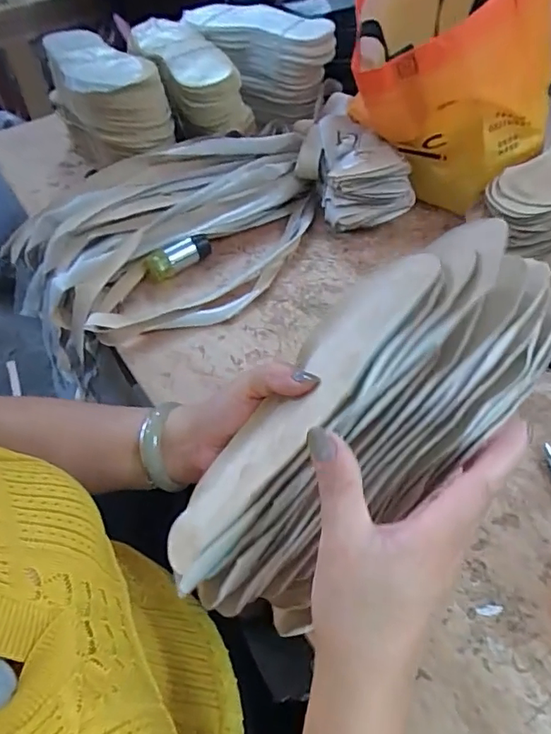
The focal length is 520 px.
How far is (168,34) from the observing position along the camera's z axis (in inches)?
31.16

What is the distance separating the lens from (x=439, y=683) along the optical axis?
1.171 ft

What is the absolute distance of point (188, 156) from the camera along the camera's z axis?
698 millimetres

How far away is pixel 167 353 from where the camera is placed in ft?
1.836

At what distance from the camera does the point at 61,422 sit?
0.419 metres

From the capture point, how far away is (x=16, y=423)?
0.416m

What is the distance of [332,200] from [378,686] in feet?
1.792

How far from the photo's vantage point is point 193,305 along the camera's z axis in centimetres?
59.5

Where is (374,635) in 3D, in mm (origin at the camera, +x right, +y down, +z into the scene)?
(44, 119, 230)

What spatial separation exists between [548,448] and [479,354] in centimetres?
23.5

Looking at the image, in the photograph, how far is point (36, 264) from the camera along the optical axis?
2.327 ft

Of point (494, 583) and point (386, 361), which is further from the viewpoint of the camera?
point (494, 583)

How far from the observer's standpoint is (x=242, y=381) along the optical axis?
1.175 feet

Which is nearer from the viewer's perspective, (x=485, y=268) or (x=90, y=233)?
(x=485, y=268)

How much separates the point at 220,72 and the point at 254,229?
21.0 cm

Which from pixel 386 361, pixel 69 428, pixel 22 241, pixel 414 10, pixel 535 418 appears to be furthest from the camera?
pixel 414 10

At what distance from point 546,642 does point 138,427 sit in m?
0.339

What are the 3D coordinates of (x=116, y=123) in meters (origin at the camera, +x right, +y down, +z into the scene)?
(-0.206, -0.317, 0.675)

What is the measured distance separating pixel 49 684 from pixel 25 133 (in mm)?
900

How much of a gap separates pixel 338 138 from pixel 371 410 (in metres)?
0.480

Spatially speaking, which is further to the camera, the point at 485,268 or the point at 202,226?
the point at 202,226

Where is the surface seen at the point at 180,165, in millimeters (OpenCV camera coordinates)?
(-127, -270, 694)

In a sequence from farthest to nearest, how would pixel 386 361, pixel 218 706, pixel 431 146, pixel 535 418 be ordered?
1. pixel 431 146
2. pixel 535 418
3. pixel 218 706
4. pixel 386 361
